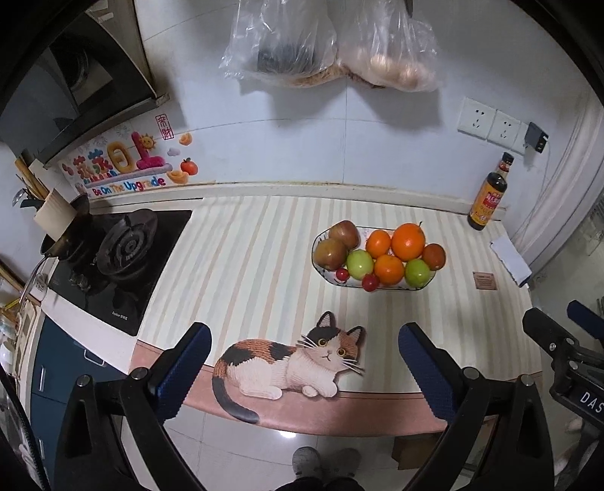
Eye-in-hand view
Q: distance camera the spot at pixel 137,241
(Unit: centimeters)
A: 55.4 cm.
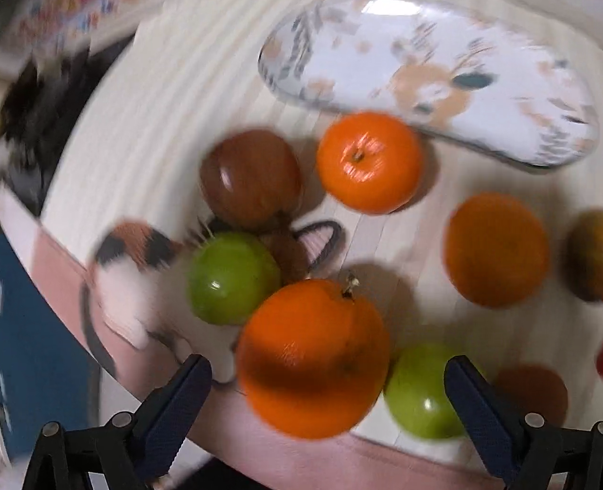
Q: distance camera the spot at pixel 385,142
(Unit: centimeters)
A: 13.6 cm.
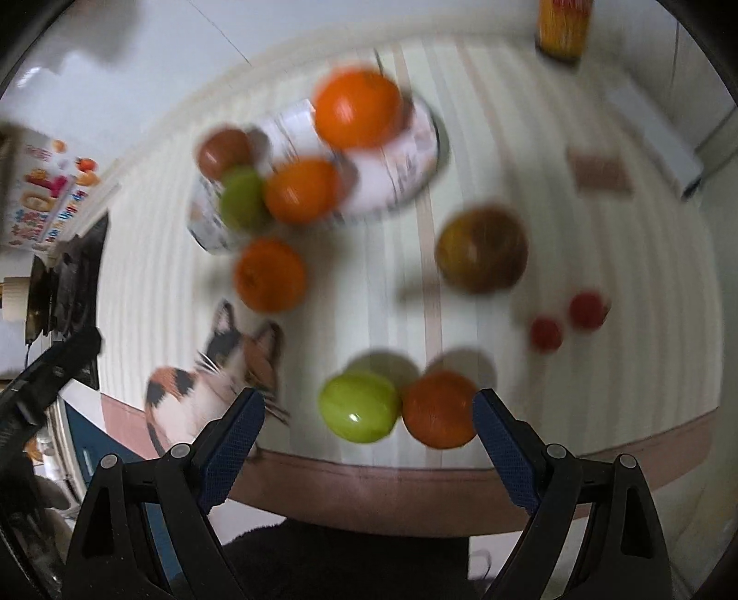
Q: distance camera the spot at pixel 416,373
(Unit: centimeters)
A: 21.3 cm.
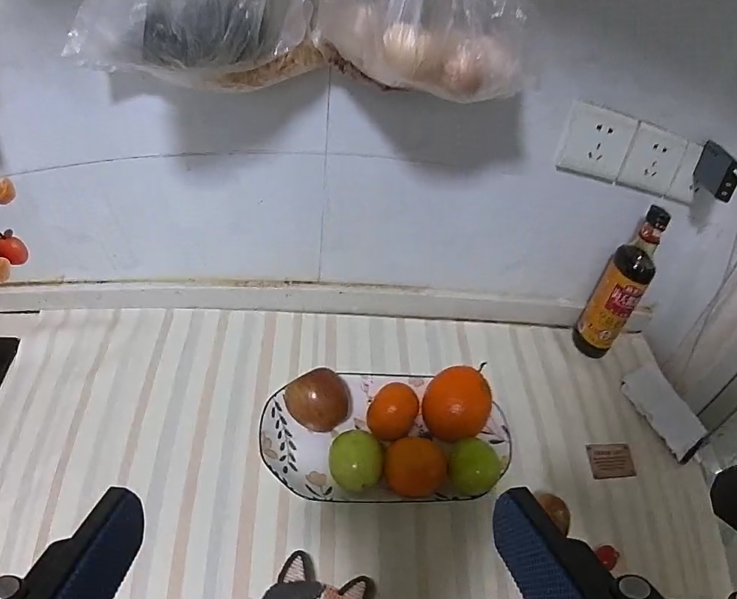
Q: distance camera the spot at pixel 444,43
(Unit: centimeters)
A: 30.0 cm.
